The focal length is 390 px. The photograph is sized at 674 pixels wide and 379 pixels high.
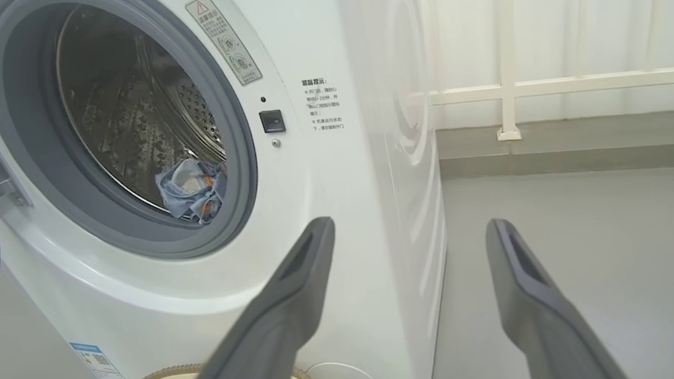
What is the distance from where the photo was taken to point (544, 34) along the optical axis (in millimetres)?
1118

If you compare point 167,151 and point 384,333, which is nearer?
point 384,333

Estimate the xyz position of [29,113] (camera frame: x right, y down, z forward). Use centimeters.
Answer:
(-38.2, -9.5, 53.7)

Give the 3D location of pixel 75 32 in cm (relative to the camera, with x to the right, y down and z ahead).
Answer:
(-34.2, -20.7, 56.2)

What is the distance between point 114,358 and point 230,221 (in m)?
0.417

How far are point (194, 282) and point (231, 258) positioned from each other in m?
0.082

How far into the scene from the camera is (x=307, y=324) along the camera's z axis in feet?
0.283

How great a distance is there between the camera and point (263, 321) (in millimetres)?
77

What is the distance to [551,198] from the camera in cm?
99.3

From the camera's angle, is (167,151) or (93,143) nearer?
(93,143)

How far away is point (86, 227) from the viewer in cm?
57.4

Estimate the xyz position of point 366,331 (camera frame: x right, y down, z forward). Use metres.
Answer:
(0.035, 0.179, 0.482)

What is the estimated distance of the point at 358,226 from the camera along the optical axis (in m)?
0.405

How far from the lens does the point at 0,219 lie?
58.7 cm

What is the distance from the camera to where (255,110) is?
40.1 cm

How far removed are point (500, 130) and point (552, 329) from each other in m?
1.294

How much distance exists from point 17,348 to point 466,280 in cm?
106.2

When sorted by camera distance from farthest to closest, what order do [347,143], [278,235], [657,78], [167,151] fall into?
[657,78] > [167,151] > [278,235] > [347,143]

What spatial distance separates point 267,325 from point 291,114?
12.91 inches

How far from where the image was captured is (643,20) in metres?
1.003

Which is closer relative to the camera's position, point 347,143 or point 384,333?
point 347,143

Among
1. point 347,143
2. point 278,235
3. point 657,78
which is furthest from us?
point 657,78

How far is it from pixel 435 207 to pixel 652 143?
761mm
